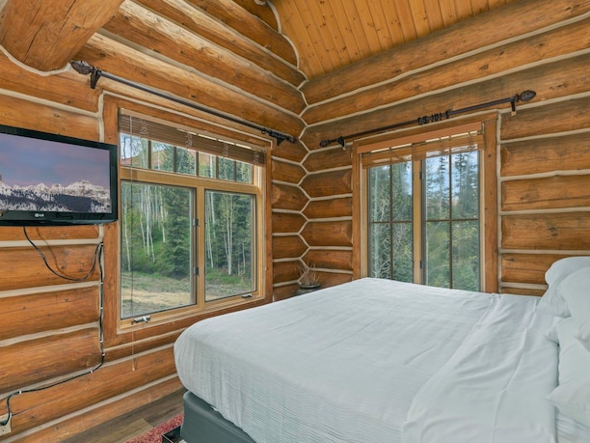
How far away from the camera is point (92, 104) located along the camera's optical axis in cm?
206

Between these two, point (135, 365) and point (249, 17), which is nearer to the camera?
point (135, 365)

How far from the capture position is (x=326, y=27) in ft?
11.1

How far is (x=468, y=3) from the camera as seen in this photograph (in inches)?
109

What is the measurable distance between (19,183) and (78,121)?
57cm

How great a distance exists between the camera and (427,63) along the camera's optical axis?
304 centimetres

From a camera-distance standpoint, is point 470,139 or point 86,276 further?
point 470,139

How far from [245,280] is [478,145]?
2.74m

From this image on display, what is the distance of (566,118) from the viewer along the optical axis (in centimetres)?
242

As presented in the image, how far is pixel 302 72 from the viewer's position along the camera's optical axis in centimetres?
388

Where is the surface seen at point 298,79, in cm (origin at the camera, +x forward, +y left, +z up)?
(388, -4, 187)

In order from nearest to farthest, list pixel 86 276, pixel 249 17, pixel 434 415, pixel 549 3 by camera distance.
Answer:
pixel 434 415, pixel 86 276, pixel 549 3, pixel 249 17

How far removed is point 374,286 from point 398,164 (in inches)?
59.4

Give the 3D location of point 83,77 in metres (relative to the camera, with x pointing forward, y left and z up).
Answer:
(2.02, 1.47, 1.00)

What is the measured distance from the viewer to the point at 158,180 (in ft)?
8.23

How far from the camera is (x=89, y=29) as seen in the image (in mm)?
1509

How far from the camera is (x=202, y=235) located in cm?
286

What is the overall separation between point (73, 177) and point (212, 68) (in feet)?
5.39

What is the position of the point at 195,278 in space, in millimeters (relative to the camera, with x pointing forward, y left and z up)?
(2805, 966, -551)

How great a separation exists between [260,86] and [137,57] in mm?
1388

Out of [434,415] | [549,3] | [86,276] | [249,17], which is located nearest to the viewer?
[434,415]

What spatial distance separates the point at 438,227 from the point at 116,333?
307 centimetres

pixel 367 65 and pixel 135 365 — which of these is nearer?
pixel 135 365
